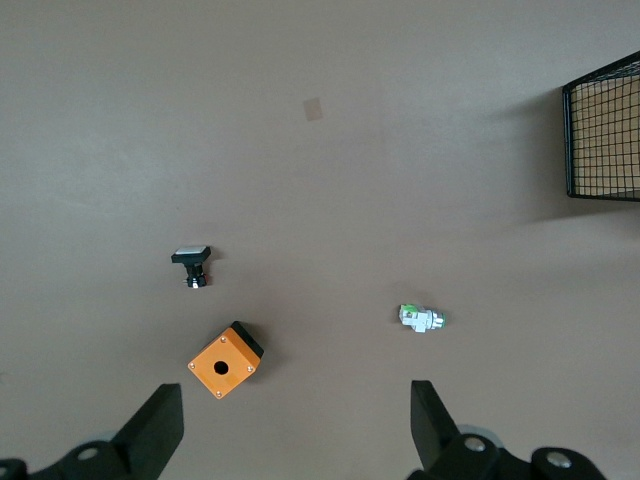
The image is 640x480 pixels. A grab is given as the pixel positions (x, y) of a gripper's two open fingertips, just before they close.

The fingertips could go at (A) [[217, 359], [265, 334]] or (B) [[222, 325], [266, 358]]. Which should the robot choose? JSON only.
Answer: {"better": "B", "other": "finger_hits_object"}

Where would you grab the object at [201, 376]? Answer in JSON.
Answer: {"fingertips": [[221, 325], [259, 368]]}

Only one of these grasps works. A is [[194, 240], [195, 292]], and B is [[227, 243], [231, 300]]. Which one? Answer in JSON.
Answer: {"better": "A", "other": "misses"}

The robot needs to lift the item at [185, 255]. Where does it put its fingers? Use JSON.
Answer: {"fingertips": [[168, 257], [215, 267]]}

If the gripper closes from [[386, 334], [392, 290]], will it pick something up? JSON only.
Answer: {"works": false, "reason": "misses"}

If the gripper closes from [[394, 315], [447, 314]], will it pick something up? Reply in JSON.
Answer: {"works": true}

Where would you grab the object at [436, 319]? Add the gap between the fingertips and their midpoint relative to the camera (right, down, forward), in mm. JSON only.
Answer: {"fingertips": [[415, 338], [422, 293]], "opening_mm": 72, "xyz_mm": [146, 109, 590]}

